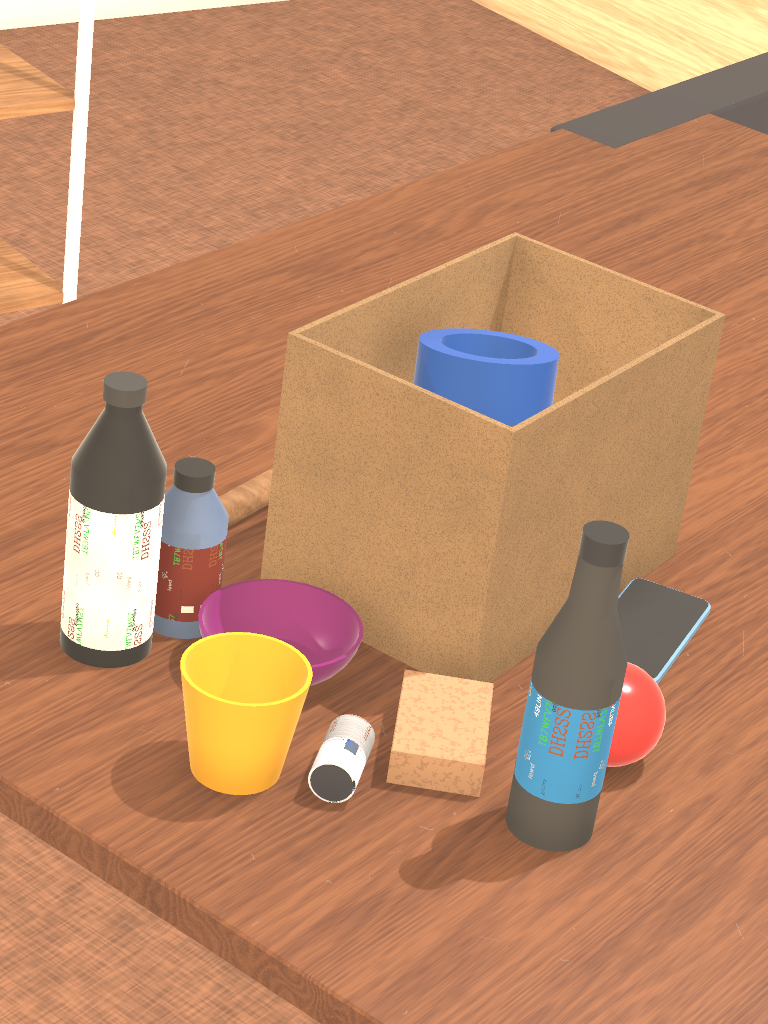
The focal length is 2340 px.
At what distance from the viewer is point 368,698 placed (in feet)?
5.583

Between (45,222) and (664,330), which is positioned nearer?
(664,330)

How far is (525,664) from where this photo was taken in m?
1.767

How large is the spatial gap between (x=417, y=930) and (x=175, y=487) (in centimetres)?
39.8

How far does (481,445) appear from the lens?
1634 mm

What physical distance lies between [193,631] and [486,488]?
25.6cm

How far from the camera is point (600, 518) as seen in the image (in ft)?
5.867

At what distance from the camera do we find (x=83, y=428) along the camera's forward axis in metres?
2.006

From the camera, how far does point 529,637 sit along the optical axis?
1766 millimetres

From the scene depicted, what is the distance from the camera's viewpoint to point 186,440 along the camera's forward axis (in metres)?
2.010

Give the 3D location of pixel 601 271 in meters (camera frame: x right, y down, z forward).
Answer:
(0.175, -0.193, 1.883)

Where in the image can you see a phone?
(657, 624)

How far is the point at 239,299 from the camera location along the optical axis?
2.273 metres

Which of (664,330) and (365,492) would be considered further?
(664,330)

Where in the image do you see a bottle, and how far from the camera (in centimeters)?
(572, 703), 151.2 centimeters

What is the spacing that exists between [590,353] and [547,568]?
0.247 metres

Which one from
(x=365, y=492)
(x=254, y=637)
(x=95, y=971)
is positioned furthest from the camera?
(x=95, y=971)

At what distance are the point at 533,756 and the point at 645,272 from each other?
1.016 m

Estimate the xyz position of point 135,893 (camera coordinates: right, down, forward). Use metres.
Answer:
(-0.160, 0.246, 1.513)
